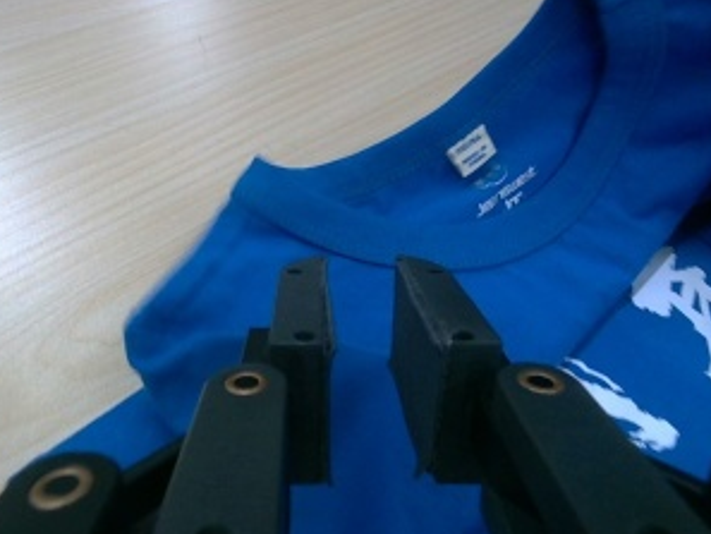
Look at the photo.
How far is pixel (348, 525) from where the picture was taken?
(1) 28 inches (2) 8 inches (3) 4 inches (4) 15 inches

3

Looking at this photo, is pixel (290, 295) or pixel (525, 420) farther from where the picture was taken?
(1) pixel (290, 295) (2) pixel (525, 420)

1

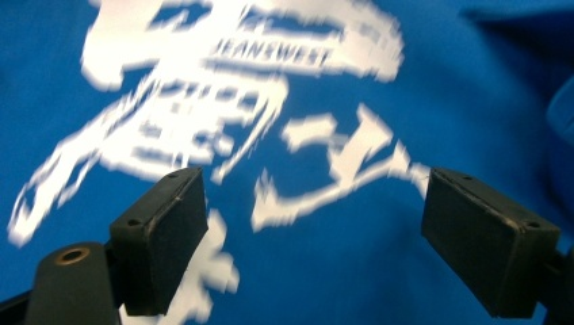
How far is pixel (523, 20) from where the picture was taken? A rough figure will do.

5 inches

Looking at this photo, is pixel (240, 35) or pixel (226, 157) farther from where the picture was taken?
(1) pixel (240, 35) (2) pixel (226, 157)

1

